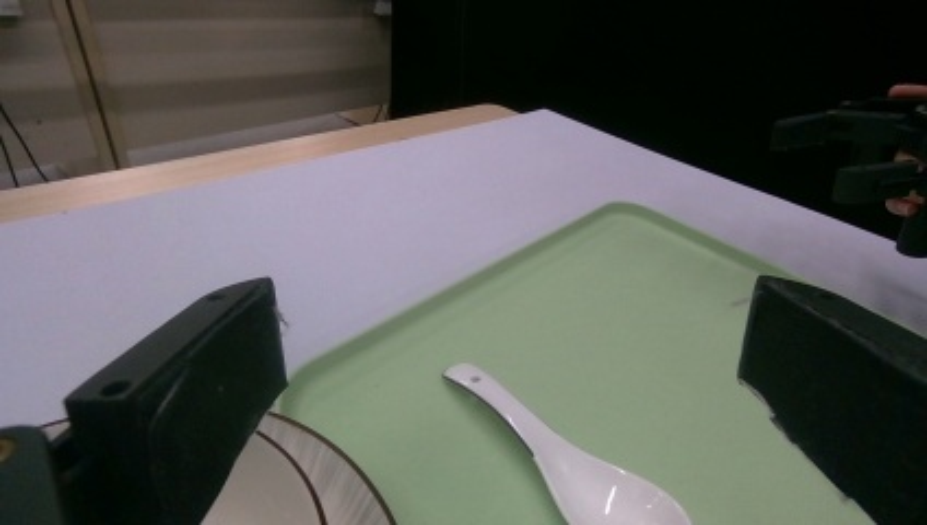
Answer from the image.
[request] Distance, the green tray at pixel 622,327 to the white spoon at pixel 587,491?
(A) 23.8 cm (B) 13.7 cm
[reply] B
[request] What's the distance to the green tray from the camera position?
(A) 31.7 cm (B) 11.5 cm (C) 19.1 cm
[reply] A
